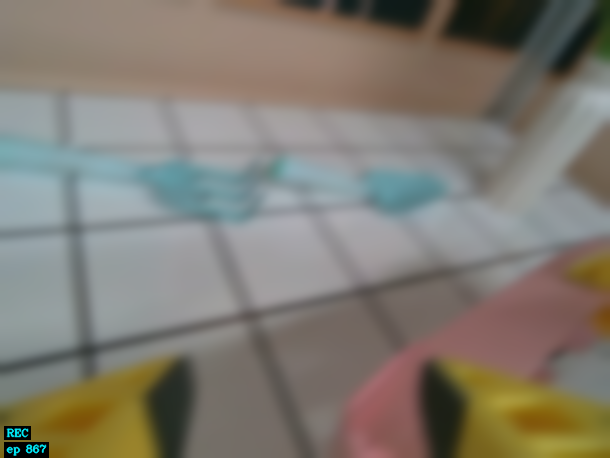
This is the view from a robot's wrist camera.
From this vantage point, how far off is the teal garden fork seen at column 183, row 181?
342 mm
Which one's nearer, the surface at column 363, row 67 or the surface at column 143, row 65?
the surface at column 143, row 65
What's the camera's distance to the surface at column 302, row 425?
226 mm
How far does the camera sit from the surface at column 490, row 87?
735 mm
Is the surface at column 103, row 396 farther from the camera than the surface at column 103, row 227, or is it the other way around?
the surface at column 103, row 227
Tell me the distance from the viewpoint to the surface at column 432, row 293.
341 mm
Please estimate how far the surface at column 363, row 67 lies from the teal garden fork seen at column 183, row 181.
359 mm
